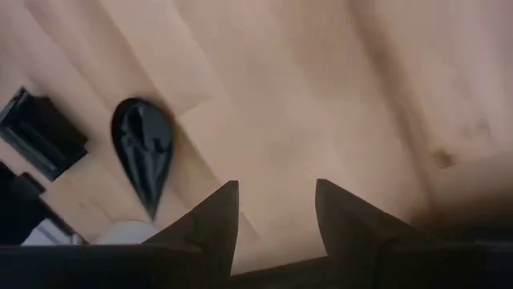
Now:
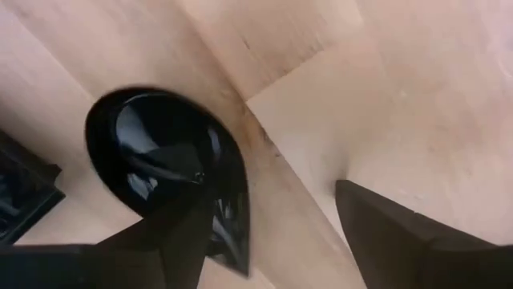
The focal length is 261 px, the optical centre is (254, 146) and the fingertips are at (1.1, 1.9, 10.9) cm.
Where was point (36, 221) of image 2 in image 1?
[71, 165]
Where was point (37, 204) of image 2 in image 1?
[74, 155]
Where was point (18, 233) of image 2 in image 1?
[62, 170]
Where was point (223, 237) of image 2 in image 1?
[149, 178]
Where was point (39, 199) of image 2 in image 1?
[75, 153]
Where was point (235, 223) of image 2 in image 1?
[159, 169]
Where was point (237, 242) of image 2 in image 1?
[157, 181]
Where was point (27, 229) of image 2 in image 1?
[66, 168]
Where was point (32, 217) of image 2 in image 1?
[70, 162]
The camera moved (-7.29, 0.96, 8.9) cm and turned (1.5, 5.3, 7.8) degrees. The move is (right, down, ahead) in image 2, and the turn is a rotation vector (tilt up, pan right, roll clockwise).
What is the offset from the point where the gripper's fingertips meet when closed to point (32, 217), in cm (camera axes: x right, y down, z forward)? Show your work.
Match in image 1: (70, 162)
Lens distortion: small, but the point shifts too little to triangulate reliably
Depth ~ 9.9 cm
Right of the camera = (x - centre x) * depth / focal length = (32 - 254) * 9.9 / 261 = -8.4 cm
Down from the camera = (y - centre y) * depth / focal length = (217 - 146) * 9.9 / 261 = 2.7 cm
From the fingertips = (right, down, depth) - fingertips = (-8.4, 2.7, 9.9) - (1.1, 1.9, 10.9) = (-9.5, 0.8, -1.0) cm
Between the fingers? no
